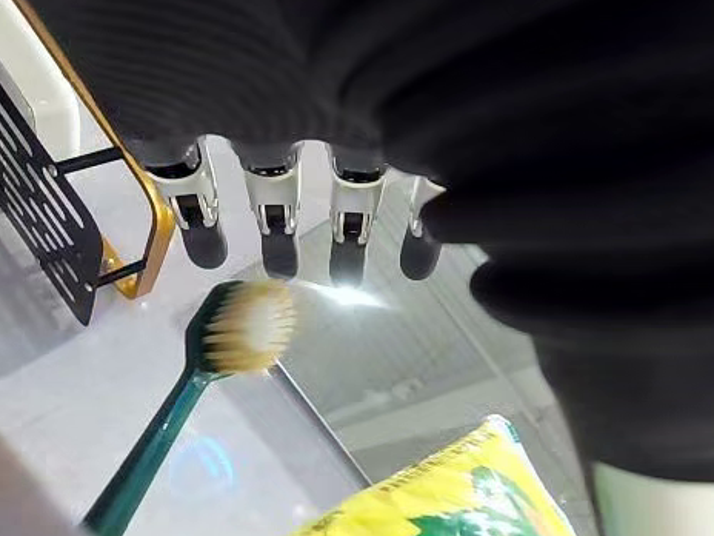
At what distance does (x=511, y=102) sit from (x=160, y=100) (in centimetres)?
5.7

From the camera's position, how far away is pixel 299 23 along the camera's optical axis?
2.44 inches

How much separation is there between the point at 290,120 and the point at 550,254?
0.046 metres

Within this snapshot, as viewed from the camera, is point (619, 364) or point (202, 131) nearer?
point (619, 364)

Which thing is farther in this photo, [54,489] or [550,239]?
[54,489]

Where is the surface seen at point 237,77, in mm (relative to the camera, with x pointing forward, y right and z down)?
(74, -18, -29)

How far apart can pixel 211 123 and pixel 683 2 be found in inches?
2.66

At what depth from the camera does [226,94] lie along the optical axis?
7.7 centimetres

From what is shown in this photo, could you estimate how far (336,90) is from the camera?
7.0cm

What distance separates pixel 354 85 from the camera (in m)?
0.067

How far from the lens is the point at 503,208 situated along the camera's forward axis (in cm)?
6.4

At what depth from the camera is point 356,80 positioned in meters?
0.066

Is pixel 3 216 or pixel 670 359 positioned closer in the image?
pixel 670 359

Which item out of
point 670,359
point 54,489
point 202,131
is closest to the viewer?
point 670,359

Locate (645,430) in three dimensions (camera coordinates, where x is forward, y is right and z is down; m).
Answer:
(0.074, 0.045, 0.026)

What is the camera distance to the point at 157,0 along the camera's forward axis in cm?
6.3

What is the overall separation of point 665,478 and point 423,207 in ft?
0.200

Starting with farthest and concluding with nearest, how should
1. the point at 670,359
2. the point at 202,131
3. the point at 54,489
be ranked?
1. the point at 54,489
2. the point at 202,131
3. the point at 670,359

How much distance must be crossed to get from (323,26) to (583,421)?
0.234 ft

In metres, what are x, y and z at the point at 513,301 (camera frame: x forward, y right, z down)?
(0.069, 0.023, 0.005)

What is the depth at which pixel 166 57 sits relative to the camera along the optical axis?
72mm

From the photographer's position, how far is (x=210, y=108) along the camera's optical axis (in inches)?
3.19
